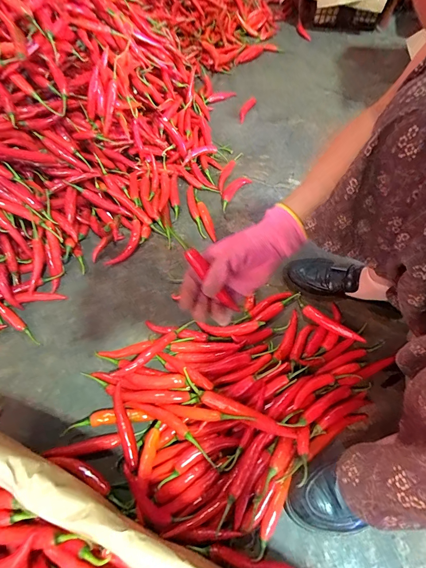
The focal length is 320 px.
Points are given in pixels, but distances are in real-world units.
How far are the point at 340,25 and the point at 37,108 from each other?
126.2 centimetres

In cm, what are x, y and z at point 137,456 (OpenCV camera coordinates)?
(-11.4, 26.1, 48.1)

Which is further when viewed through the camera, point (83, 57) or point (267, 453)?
point (83, 57)

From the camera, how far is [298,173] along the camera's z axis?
2.793ft

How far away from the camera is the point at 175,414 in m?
0.489

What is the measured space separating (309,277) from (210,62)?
914 mm

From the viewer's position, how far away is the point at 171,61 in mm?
850

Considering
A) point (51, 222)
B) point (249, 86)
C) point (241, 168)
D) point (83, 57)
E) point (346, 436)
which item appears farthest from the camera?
point (249, 86)

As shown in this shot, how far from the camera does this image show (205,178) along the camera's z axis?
2.700ft

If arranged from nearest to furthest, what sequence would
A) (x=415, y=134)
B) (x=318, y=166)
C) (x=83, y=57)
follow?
(x=415, y=134) < (x=318, y=166) < (x=83, y=57)

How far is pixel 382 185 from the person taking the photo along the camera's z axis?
0.966 feet

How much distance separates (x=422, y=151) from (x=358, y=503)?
0.834 feet

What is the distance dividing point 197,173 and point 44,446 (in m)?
0.669

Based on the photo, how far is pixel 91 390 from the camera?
543mm

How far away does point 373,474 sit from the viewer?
0.201 meters

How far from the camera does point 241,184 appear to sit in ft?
2.619

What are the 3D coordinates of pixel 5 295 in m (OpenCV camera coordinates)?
(-0.399, 0.022, 0.610)

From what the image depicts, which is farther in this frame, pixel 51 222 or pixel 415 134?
pixel 51 222

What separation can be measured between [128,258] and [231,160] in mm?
396

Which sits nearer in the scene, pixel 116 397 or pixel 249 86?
pixel 116 397

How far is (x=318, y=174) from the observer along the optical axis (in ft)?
1.324

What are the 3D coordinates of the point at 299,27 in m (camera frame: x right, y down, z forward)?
(0.344, -1.018, 1.261)

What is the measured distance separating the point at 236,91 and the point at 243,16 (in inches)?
19.14
